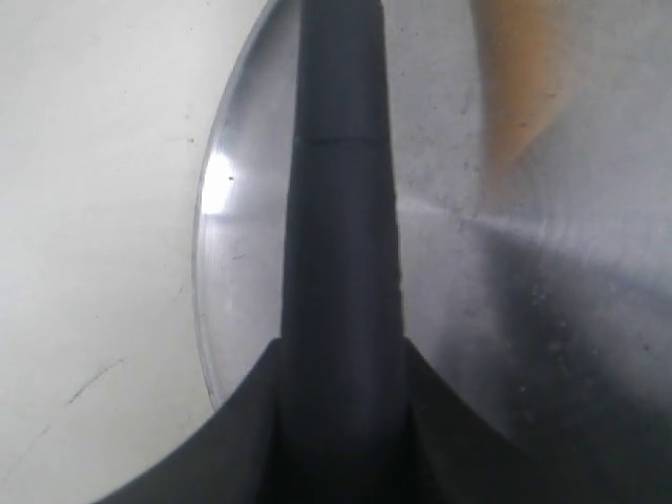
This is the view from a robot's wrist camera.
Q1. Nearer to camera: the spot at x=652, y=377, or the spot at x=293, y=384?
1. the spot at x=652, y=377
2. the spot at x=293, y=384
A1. 2

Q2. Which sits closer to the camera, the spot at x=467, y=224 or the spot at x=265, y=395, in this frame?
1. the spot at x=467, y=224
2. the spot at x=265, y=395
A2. 2

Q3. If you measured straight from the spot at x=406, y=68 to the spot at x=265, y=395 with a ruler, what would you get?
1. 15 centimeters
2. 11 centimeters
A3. 2

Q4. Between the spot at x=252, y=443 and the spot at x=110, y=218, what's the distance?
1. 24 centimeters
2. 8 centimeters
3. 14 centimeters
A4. 1

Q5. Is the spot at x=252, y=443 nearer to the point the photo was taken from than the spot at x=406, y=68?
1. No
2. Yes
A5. 2

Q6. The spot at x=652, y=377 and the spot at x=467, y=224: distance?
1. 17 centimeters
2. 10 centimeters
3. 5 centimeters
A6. 3

